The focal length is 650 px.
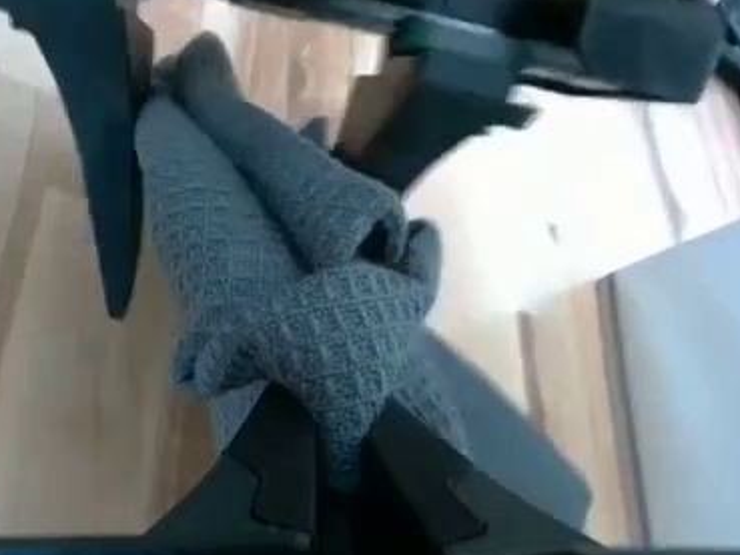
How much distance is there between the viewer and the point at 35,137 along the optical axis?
201 millimetres

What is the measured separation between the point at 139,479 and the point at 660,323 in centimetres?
27.1

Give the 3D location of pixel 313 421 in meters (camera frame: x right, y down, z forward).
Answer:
(-0.008, 0.019, 0.084)

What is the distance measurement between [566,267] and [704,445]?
0.354 feet

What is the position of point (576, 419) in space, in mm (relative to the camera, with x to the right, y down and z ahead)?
(96, 68, 326)

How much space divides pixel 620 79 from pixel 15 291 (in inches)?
6.56

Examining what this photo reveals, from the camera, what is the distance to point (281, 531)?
57mm

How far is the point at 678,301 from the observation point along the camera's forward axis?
1.131ft

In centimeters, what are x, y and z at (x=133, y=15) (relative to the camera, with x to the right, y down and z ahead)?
(-4.9, -5.5, 12.9)

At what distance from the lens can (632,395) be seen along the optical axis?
0.35 meters

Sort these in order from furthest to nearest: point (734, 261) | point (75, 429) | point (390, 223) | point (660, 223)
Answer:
point (660, 223) > point (734, 261) > point (75, 429) > point (390, 223)

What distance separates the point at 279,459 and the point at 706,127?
2.019 ft

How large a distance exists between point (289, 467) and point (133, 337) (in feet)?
0.47

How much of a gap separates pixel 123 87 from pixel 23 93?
0.331 feet

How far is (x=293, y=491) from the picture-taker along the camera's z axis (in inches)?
2.56

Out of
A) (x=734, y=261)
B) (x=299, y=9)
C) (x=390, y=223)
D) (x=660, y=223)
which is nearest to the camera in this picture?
(x=390, y=223)

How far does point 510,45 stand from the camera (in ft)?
0.50

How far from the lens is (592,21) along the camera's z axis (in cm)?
13.9

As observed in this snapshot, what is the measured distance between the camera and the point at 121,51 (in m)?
0.12

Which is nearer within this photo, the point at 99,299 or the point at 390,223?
the point at 390,223

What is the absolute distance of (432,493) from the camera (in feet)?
0.22

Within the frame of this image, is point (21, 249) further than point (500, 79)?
Yes

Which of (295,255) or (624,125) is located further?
(624,125)
